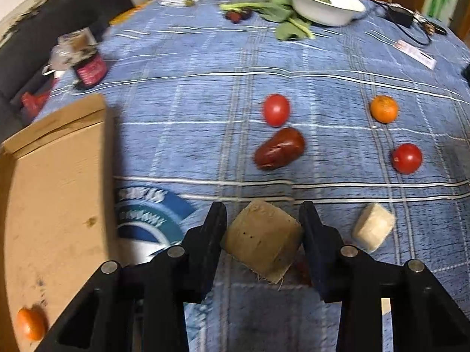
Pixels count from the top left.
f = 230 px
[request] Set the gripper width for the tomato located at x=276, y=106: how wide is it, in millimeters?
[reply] 27 millimeters
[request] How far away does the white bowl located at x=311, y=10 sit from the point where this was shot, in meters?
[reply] 0.335 meters
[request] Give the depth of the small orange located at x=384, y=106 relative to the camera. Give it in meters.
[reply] 0.220 meters
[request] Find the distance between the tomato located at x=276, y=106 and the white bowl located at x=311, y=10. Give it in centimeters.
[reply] 23.8 centimeters
